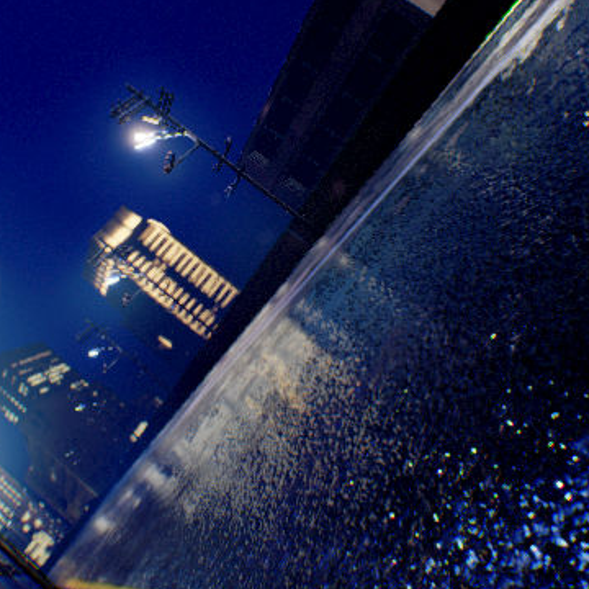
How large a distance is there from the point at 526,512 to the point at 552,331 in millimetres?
428

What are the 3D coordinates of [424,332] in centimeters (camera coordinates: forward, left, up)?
(195, -45, -11)

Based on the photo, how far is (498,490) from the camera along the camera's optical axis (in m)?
1.03

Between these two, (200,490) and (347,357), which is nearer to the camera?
(347,357)

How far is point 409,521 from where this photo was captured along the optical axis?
4.00 ft

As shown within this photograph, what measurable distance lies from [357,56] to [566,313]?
27088mm

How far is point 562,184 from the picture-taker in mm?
1728

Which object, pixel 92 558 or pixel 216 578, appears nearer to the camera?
pixel 216 578

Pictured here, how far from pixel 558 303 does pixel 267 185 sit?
3468 cm

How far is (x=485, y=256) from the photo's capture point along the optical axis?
6.30ft

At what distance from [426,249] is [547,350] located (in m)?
1.68

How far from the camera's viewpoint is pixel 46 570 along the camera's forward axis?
74.5m

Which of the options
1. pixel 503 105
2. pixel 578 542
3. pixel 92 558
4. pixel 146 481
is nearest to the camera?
pixel 578 542

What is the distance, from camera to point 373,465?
1.58 meters

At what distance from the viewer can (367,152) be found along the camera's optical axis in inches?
658

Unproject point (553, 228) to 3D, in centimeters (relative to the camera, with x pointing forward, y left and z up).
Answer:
(156, -72, 20)

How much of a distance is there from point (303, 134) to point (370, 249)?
2727 centimetres

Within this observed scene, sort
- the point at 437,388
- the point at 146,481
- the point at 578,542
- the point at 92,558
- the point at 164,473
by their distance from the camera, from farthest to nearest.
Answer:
the point at 146,481
the point at 92,558
the point at 164,473
the point at 437,388
the point at 578,542

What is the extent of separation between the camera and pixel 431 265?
2495mm

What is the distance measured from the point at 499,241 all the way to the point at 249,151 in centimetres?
3342

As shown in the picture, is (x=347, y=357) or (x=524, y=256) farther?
(x=347, y=357)

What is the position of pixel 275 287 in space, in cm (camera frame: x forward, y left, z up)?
(2450, 96, 52)

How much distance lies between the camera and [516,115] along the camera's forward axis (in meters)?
3.09
